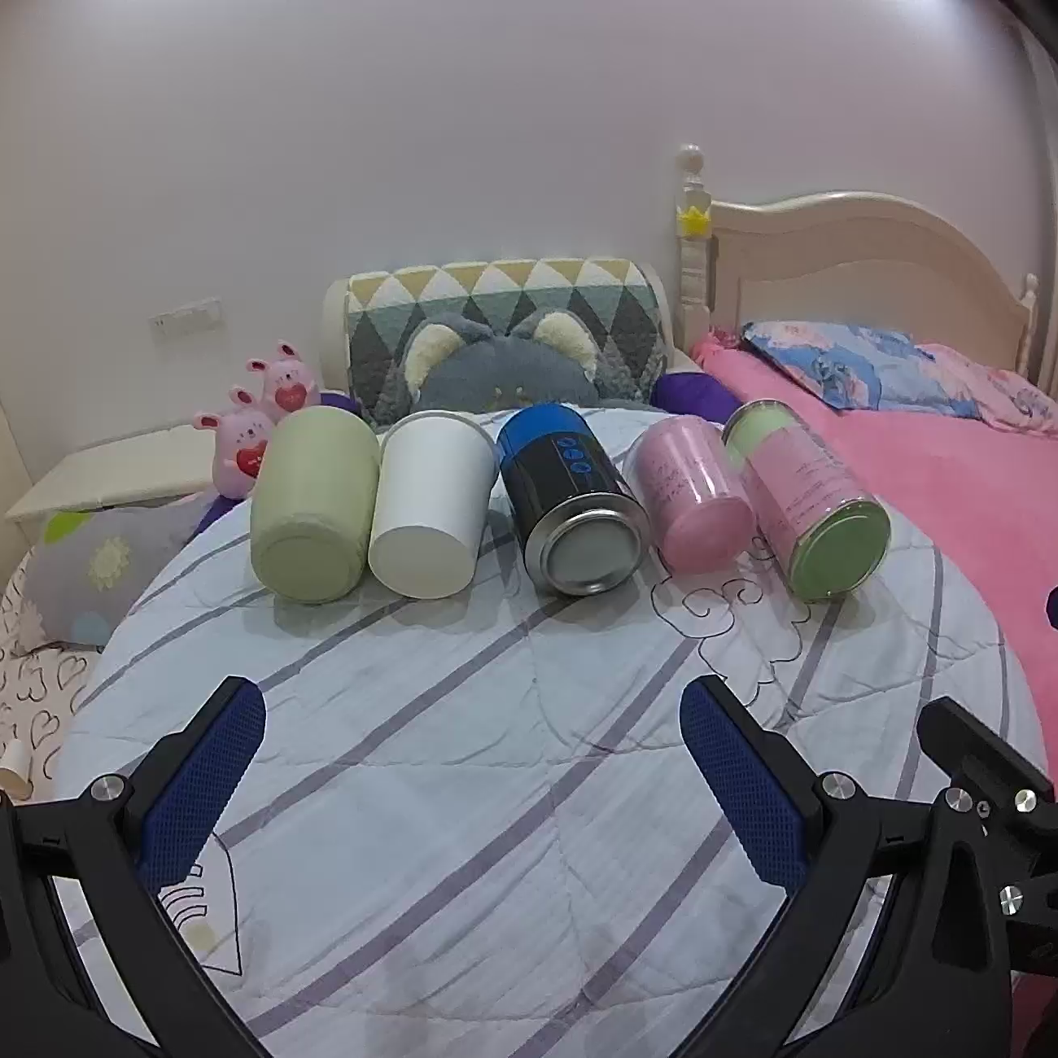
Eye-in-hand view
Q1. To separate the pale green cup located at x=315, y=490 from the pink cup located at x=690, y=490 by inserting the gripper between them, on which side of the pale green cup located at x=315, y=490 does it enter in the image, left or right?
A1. right

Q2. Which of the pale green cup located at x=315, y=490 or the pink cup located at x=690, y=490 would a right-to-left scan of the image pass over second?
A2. the pale green cup

